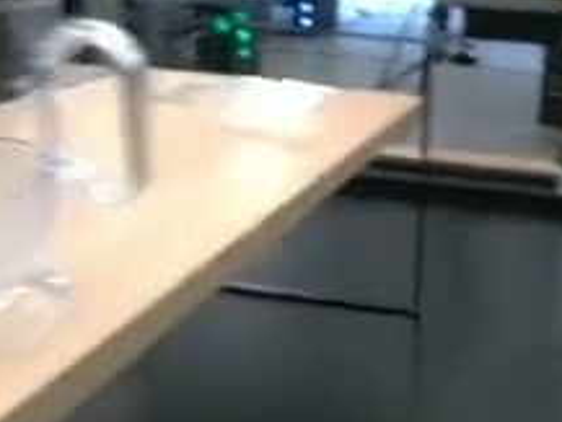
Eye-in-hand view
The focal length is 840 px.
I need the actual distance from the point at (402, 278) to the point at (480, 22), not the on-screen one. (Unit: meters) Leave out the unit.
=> 0.737
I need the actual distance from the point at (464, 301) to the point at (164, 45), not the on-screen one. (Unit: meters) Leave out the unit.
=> 5.171
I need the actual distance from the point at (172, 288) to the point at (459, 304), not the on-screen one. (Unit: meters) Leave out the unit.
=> 0.344
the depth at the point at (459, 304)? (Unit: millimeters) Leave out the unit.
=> 574
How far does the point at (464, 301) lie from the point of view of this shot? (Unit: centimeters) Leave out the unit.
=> 57.8
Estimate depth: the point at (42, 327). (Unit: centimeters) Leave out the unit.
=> 24.4
